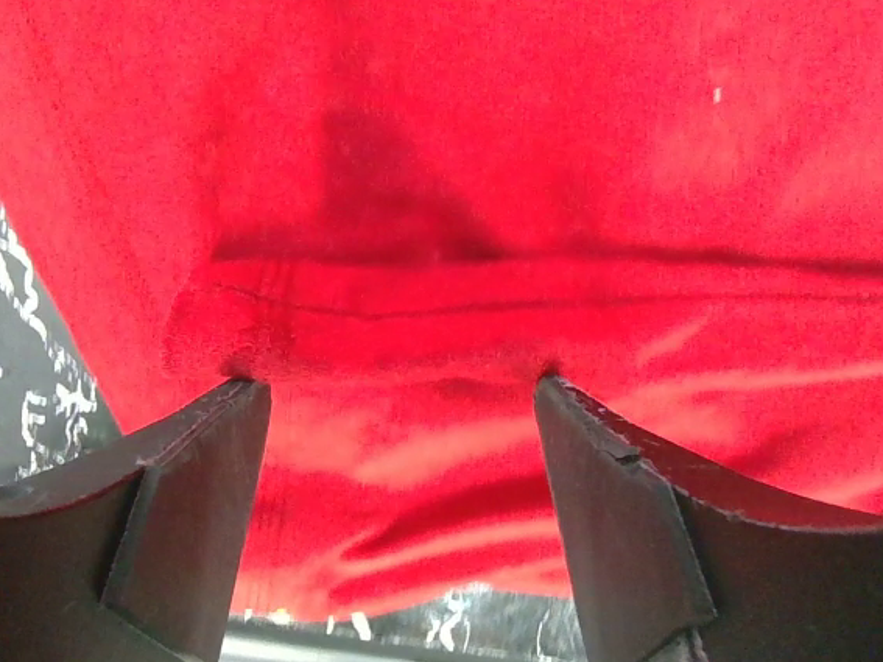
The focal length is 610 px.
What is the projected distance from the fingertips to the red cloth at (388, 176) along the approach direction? about 45 mm
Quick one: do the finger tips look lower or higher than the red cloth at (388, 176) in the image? lower
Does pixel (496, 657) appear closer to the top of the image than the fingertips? no
